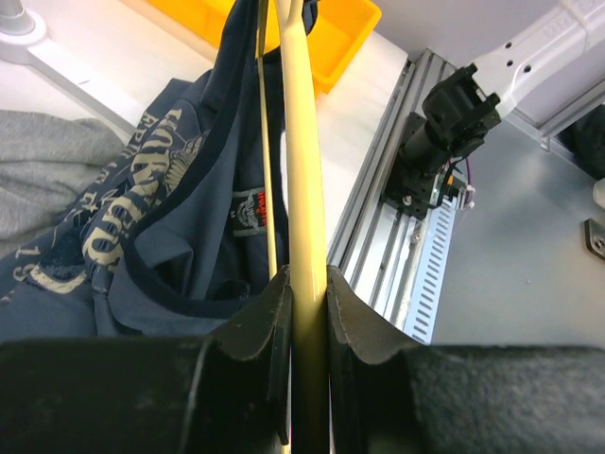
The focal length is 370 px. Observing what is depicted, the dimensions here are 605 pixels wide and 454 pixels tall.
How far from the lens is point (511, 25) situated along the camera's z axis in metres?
0.65

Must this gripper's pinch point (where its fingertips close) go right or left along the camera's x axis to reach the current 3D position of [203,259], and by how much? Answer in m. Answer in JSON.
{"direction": "left", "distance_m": 0.086}

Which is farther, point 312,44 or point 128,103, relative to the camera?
point 312,44

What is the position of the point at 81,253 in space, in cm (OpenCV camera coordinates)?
(-16.3, 1.9, 26.4)

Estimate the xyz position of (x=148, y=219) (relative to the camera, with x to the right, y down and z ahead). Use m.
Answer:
(-0.121, -0.006, 0.282)

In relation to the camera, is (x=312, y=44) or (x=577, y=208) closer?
(x=312, y=44)

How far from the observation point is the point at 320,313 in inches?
4.31

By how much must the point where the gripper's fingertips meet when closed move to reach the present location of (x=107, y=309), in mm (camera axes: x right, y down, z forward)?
(-142, 39, 110)

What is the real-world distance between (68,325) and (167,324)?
7.4cm

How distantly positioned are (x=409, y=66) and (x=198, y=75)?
1.399 ft

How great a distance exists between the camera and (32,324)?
24.6cm

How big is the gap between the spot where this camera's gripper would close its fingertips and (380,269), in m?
0.33

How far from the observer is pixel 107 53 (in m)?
0.44

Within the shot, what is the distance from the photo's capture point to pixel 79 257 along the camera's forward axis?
0.868ft

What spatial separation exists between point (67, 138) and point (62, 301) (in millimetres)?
170

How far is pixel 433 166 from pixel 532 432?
0.53 meters

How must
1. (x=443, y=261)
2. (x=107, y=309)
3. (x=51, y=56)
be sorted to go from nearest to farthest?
(x=107, y=309) < (x=51, y=56) < (x=443, y=261)

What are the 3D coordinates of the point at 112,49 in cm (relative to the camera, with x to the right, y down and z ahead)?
(-23.8, -21.8, 44.7)

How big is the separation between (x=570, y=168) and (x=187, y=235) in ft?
2.55

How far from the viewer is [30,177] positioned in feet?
1.00

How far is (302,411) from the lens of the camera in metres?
0.10

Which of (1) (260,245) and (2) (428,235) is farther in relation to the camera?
(2) (428,235)

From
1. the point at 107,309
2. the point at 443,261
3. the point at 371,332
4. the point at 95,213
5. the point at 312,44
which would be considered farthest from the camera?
the point at 312,44

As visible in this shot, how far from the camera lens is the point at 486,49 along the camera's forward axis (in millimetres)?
691

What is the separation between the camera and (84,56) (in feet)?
1.40

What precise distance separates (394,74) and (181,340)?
703 mm

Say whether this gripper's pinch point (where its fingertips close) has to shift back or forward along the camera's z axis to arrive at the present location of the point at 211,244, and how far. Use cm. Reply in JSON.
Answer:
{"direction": "forward", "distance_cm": 15.6}
